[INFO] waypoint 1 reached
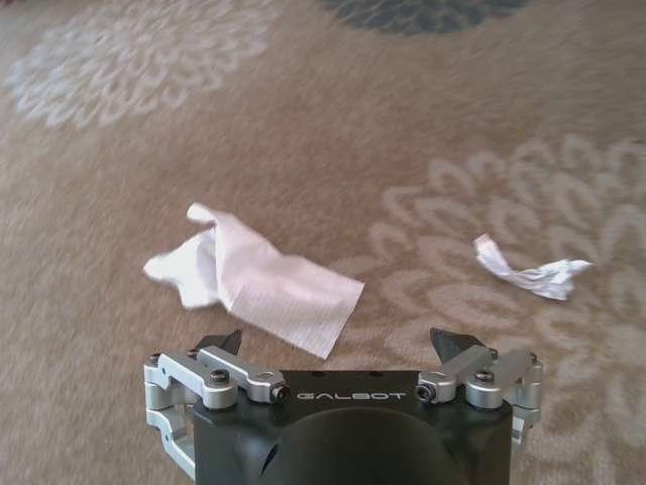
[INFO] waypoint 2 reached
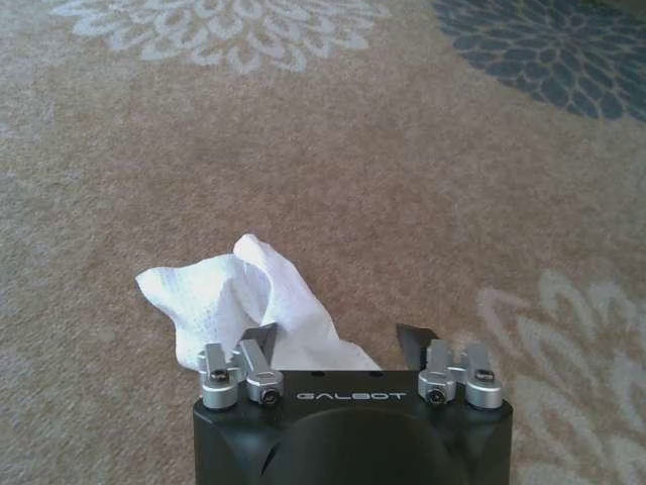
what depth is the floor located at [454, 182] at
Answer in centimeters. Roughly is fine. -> 36 cm.
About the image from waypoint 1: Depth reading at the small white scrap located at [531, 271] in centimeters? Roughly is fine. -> Its depth is about 31 cm.
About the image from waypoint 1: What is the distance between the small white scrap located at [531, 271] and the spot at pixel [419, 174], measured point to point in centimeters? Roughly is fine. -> ~15 cm
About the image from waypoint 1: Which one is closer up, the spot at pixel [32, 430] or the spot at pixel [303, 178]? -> The spot at pixel [32, 430] is nearer the lens.
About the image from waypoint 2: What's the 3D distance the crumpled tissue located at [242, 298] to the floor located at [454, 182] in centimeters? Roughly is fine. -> Close to 23 cm.
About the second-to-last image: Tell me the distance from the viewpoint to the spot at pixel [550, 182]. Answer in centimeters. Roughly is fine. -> I'd estimate 37 cm.
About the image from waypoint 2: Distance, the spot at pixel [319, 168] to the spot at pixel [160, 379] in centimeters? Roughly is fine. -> 21 cm or so.
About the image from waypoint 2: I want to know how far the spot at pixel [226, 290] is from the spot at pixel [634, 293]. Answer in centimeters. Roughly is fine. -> Around 32 cm.
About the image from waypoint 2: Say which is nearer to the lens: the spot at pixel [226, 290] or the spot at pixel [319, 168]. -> The spot at pixel [226, 290] is in front.
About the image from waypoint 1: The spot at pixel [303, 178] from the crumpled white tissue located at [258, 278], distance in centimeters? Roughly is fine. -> That's roughly 14 cm.
